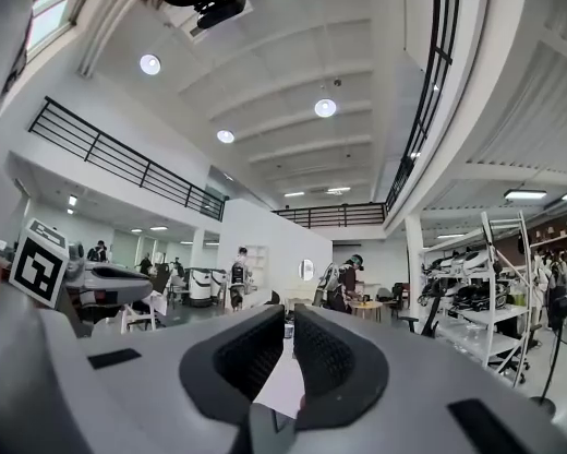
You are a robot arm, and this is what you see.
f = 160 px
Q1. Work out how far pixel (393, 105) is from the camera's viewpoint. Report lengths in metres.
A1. From where the picture was taken, pixel (393, 105) is about 3.38 m away.

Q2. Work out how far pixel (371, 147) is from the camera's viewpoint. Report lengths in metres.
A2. From where the picture was taken, pixel (371, 147) is about 6.22 m away.

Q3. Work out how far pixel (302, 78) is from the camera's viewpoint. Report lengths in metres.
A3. From where the picture was taken, pixel (302, 78) is about 3.87 m away.

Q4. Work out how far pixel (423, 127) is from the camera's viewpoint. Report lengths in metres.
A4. From where the picture was taken, pixel (423, 127) is about 2.04 m away.

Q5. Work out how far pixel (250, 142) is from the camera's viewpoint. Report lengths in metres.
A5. From where the picture was taken, pixel (250, 142) is about 6.79 m away.

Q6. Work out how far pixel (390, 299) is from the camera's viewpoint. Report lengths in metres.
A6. From where the picture was taken, pixel (390, 299) is about 3.62 m away.

